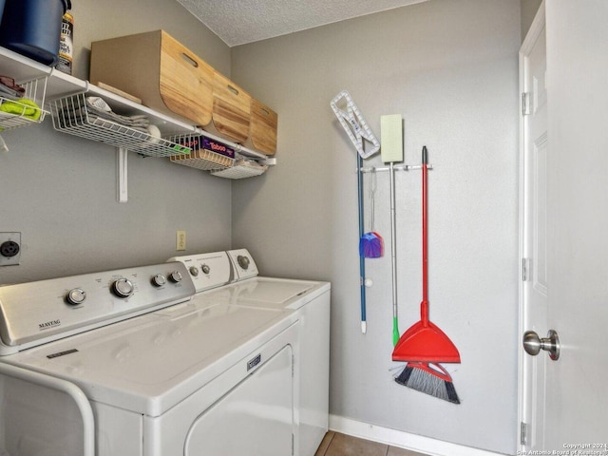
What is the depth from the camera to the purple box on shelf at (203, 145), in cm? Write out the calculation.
Opposite edges: (179, 139), (234, 150)
Actual size parallel to the image plane ≈ 28.7 cm
Size in the image = sqrt((234 - 179)^2 + (150 - 139)^2) = 56 px
Focal length ≈ 310 px
Distance = focal length * actual size / size in the image = 310 * 28.7 / 56 = 158.9 cm
